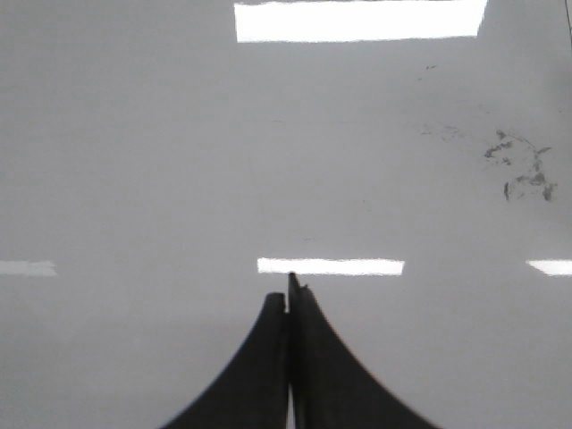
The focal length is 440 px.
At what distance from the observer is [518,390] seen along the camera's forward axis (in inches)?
12.44

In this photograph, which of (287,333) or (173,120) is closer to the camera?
(287,333)

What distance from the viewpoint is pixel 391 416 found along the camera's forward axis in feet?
0.206

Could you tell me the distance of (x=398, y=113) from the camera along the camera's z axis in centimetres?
36.0

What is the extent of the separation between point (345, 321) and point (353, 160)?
12.6 centimetres

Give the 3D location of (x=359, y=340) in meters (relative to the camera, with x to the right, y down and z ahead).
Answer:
(0.057, 0.100, 0.327)

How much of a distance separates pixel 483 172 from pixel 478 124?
0.039m

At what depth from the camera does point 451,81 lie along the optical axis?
363 mm

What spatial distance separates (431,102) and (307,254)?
160 mm

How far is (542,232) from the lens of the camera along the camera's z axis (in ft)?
1.106

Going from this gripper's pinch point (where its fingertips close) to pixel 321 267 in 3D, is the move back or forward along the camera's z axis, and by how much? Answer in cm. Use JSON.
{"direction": "forward", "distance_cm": 22.2}

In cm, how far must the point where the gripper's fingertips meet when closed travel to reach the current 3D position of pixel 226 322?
22.9

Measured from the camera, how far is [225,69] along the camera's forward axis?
371 millimetres

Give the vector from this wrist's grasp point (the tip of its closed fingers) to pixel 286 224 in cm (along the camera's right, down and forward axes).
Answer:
(-0.1, -1.6, 23.0)

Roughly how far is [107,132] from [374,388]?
0.347 metres

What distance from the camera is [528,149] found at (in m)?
0.350

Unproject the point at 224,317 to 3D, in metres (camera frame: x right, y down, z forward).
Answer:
(-0.044, 0.086, 0.335)

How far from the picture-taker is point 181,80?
0.371 metres

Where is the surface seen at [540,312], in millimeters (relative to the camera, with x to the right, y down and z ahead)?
(188, 79, 326)

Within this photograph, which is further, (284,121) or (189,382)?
(284,121)

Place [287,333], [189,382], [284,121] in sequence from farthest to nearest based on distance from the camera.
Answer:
1. [284,121]
2. [189,382]
3. [287,333]

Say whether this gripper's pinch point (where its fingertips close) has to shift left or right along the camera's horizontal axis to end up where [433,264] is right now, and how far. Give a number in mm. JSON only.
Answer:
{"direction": "right", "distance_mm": 111}

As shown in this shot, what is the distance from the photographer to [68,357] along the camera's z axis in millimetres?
333

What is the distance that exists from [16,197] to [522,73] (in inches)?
16.68

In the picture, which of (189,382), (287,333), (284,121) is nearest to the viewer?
(287,333)

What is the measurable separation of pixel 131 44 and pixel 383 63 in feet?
0.699

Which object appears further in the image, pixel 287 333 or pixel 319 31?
pixel 319 31
